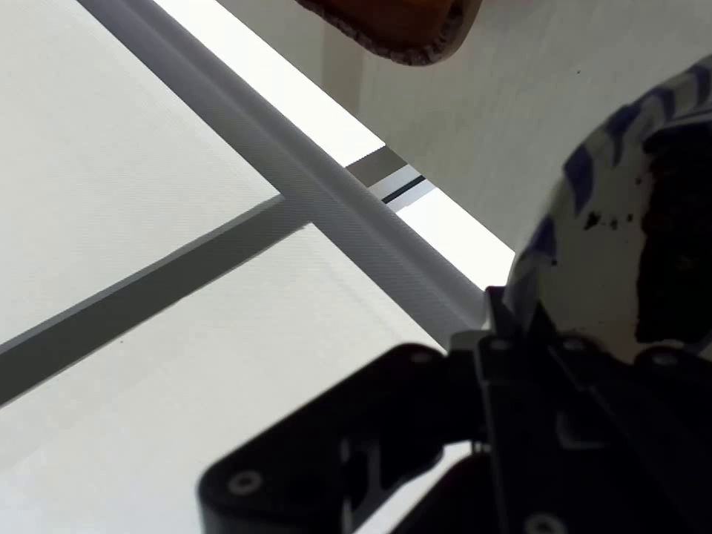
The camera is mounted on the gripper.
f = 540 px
Q1. Which one's further back, the spot at (152, 152) or the spot at (185, 311)?
A1. Looks like the spot at (152, 152).

Q2. Does the gap between the lens and the spot at (594, 159) exceed 80 millimetres?
A2. Yep

Q3. The spot at (268, 67) from the spot at (246, 176), distance?
A3. I'd say 168 millimetres.

Q4. From the spot at (234, 84), how far is the spot at (152, 152)?
A4. About 157 millimetres.

Q5. quick q: the spot at (268, 67) under 400 millimetres from the cam?
A5. Nope

Q6. How much distance separates the camera from the spot at (246, 176)?
A6. Depth: 673 millimetres.

Q7. What's the depth of the spot at (234, 84) in this frame?
A7. The spot at (234, 84) sits about 748 millimetres away.

